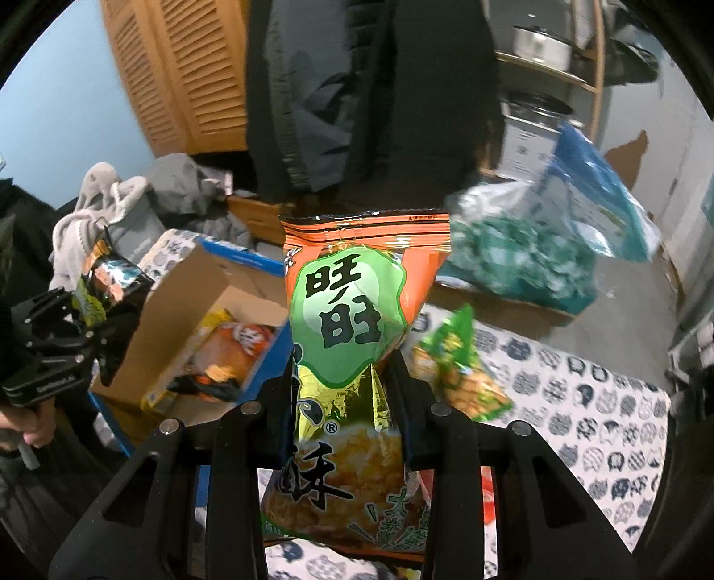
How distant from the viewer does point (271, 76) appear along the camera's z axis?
0.416m

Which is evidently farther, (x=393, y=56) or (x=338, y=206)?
(x=338, y=206)

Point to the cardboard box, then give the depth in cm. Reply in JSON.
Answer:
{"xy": [201, 286], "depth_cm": 41.9}

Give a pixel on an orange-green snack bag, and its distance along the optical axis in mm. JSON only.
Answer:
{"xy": [357, 339], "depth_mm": 88}

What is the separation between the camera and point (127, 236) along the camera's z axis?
51.0 centimetres

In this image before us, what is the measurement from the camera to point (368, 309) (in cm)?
9.3

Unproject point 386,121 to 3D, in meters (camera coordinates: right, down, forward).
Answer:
(0.082, -0.332, 0.469)

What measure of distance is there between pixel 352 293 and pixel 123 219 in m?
0.682

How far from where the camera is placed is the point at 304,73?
399mm

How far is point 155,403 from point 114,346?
0.711 feet

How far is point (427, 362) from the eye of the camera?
314mm

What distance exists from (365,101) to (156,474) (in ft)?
1.858

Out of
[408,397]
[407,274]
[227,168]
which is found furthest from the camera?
[227,168]

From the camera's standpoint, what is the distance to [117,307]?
0.521ft

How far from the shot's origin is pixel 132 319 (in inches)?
6.86

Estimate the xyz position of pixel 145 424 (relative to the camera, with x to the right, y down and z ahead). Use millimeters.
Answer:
(-319, 216, 313)

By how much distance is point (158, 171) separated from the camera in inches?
27.84

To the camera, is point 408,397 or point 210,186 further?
point 210,186

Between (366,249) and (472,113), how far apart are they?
361 millimetres
